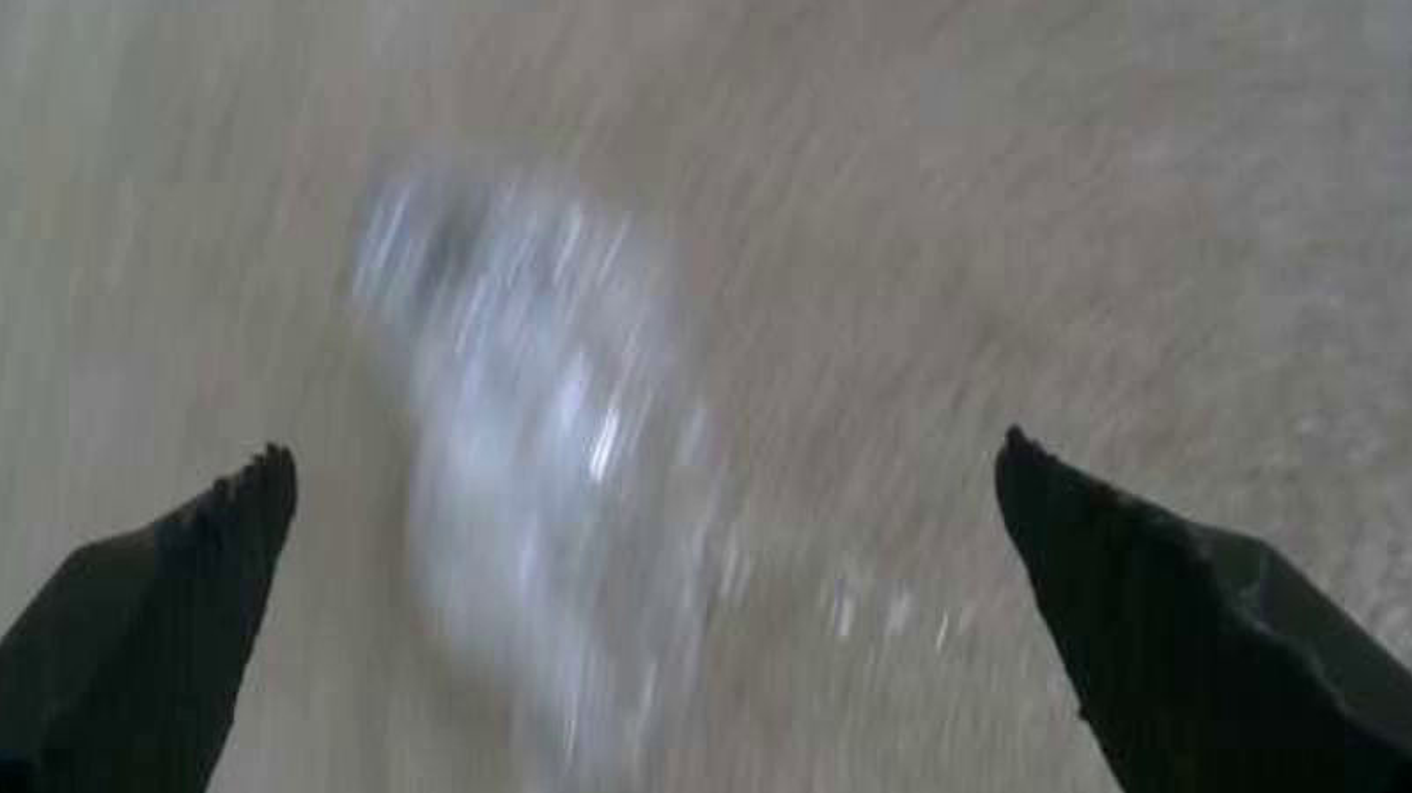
Question: Check whether the width of the plastic bag at x=518, y=308 is under 19 cm.
Answer: yes

Question: The plastic bag at x=518, y=308 is how far from the camera?
Answer: About 26.5 cm.

